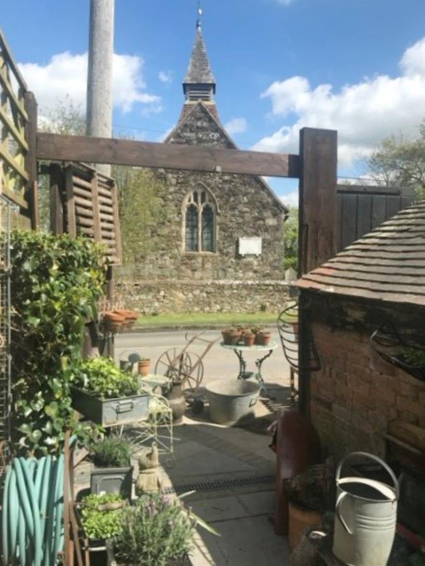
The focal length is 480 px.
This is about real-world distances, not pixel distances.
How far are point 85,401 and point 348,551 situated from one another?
2248mm

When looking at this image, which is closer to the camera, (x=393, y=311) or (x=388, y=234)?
(x=393, y=311)

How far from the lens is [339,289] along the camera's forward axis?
4.55 metres

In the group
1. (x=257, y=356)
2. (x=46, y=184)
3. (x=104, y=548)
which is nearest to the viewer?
(x=104, y=548)

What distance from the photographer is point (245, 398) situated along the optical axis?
291 inches

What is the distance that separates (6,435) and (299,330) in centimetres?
310

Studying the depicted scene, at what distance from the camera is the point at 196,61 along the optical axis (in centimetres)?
2734

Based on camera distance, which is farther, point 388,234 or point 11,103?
point 388,234

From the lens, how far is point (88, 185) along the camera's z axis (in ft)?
17.8

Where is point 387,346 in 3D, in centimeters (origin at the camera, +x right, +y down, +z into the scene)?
(132, 48, 364)

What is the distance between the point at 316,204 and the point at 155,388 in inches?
153

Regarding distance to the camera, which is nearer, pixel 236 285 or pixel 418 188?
pixel 236 285

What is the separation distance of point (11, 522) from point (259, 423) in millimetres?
5148

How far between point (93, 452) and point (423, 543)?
291cm

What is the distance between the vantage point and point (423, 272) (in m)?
3.98

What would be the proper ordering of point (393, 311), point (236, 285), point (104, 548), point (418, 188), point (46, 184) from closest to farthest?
point (104, 548), point (393, 311), point (46, 184), point (236, 285), point (418, 188)

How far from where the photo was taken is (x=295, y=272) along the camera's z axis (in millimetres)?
29250

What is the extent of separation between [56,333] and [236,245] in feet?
62.7

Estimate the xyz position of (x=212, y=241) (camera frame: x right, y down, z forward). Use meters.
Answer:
(0.01, -1.94, 22.66)

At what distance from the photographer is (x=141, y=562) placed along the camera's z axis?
3002mm

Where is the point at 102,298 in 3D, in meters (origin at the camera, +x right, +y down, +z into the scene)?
(-1.36, 0.19, 5.93)

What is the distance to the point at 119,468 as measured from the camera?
13.6ft

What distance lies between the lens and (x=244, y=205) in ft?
73.7
